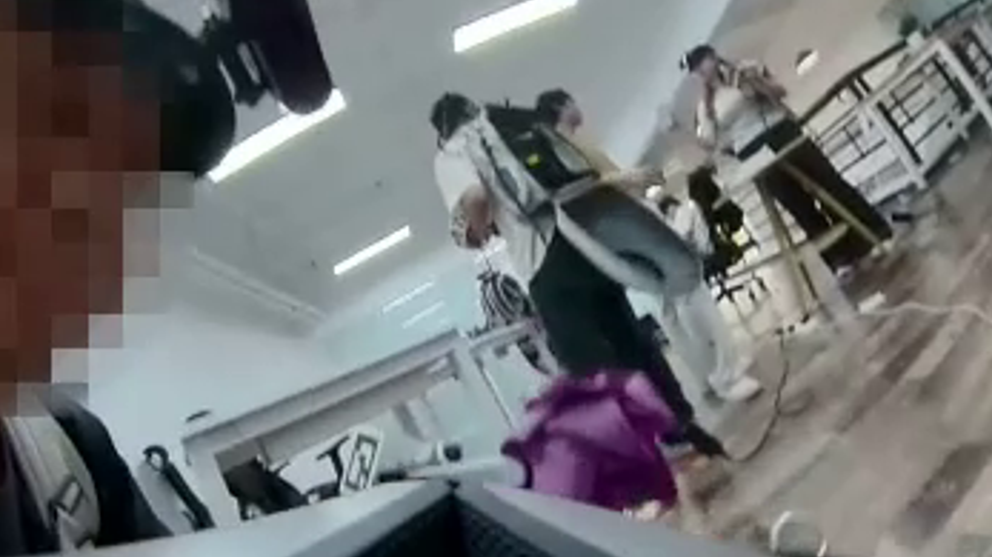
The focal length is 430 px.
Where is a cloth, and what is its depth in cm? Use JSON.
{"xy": [598, 435], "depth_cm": 24.6}
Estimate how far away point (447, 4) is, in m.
3.685
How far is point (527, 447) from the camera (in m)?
0.267
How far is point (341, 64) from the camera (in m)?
3.764
